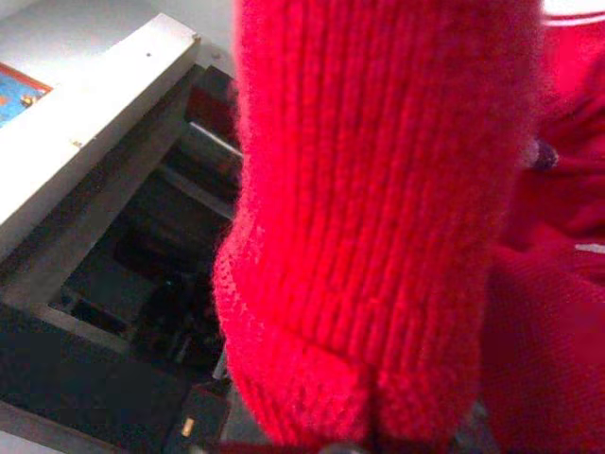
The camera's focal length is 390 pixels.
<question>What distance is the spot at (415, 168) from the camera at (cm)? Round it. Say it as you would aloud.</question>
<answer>eight centimetres</answer>
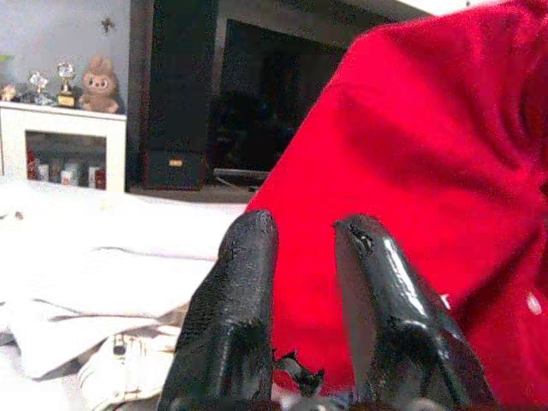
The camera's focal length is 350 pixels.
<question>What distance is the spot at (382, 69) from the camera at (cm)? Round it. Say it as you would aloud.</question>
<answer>eighteen centimetres</answer>
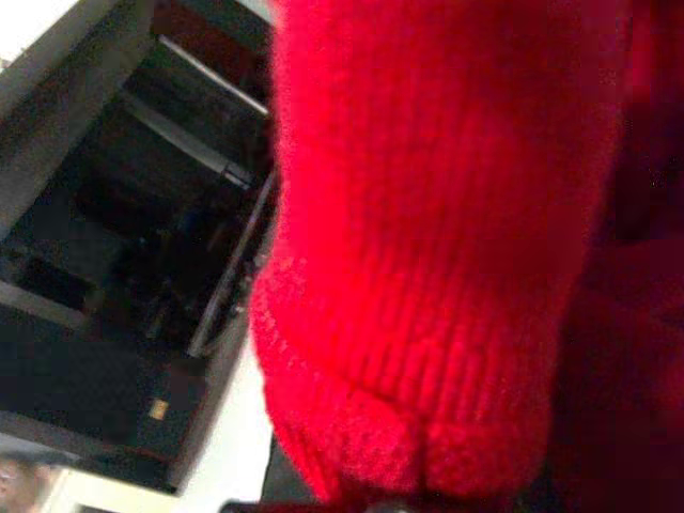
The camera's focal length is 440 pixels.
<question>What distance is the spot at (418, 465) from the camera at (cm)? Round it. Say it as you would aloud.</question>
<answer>seven centimetres</answer>
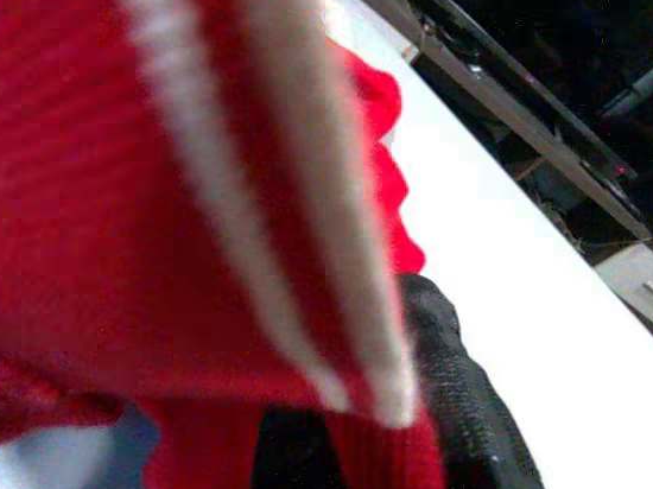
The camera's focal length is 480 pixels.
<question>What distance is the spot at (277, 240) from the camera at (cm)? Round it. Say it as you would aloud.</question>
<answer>six centimetres</answer>
